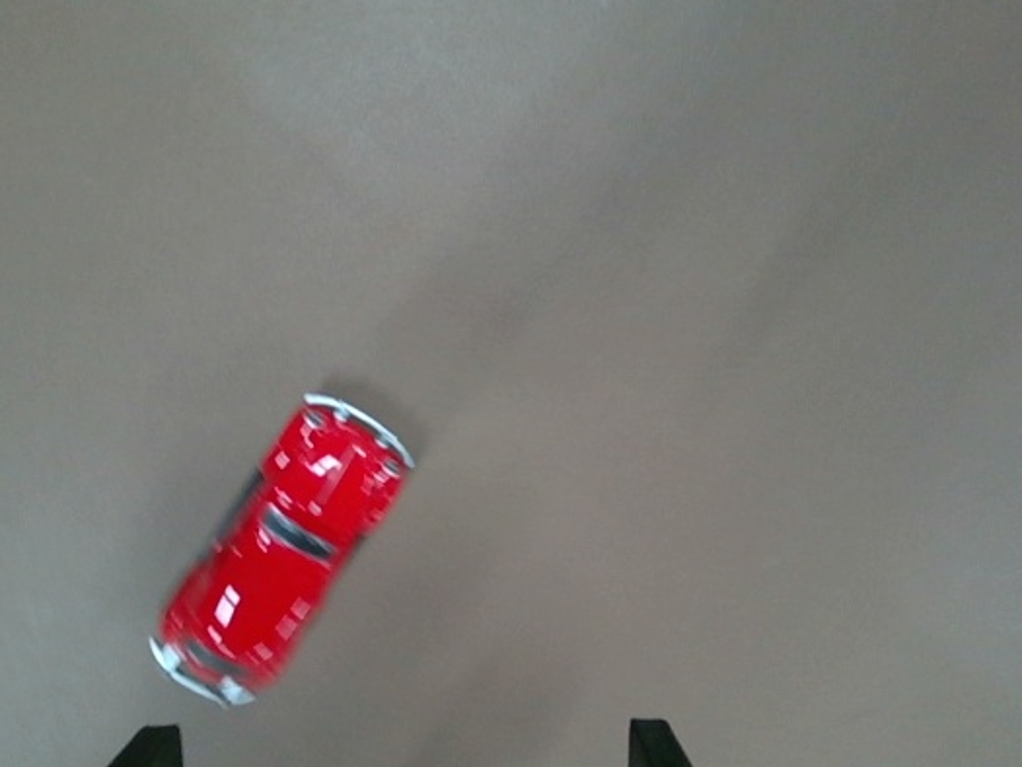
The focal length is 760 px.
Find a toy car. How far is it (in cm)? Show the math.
Pixel: (331, 474)
Endpoints: (189, 690), (371, 417)
Size in pixels = √((371 - 189)² + (690 - 417)²) = 328 px
Real size ≈ 11.4 cm
Distance = focal length · real size / size in pixels = 760 · 11.4 / 328 = 26.4 cm
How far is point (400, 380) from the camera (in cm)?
26.4
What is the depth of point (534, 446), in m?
0.275
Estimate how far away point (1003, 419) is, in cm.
29.7
